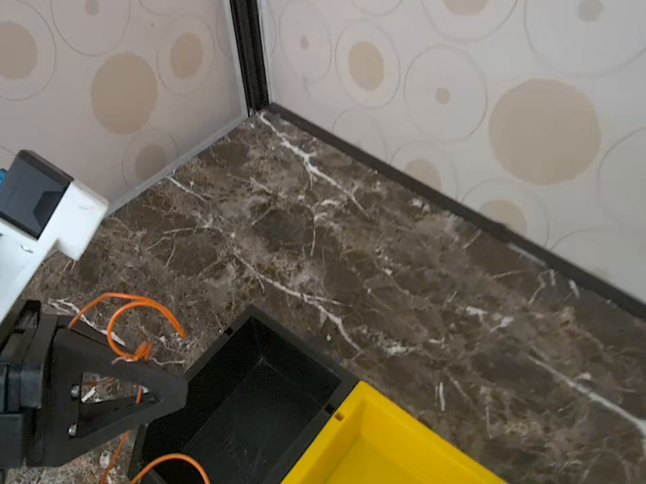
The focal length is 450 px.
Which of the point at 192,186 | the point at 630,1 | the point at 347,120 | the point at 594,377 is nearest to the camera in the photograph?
the point at 630,1

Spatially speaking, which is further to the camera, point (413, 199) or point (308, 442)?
point (413, 199)

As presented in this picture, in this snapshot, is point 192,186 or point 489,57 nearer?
point 489,57

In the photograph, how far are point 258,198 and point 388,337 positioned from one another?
0.844ft

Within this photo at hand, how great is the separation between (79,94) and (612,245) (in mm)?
646

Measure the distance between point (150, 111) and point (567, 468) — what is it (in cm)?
64.6

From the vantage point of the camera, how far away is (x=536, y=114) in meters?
0.52

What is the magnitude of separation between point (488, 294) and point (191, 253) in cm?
34.5

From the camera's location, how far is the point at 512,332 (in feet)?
1.60

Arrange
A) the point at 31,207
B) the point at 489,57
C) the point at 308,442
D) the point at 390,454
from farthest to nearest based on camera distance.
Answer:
the point at 489,57 > the point at 390,454 > the point at 308,442 > the point at 31,207

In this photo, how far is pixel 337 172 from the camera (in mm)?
650

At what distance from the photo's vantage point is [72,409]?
205mm

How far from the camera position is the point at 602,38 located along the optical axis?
451 millimetres

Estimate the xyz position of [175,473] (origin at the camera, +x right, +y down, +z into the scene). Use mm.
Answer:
(-137, 204, 384)

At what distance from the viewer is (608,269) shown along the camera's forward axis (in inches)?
21.52

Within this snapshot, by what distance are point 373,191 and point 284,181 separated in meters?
0.12

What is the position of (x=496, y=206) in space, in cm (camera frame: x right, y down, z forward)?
(20.0, -3.5, 60.3)

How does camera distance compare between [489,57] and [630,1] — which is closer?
[630,1]

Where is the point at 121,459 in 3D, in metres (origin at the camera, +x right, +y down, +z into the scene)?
(-0.196, 0.200, 0.394)

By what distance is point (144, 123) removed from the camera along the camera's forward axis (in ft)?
2.21

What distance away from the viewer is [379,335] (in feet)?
1.59

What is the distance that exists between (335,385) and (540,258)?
0.29 m

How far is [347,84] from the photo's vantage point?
0.67m
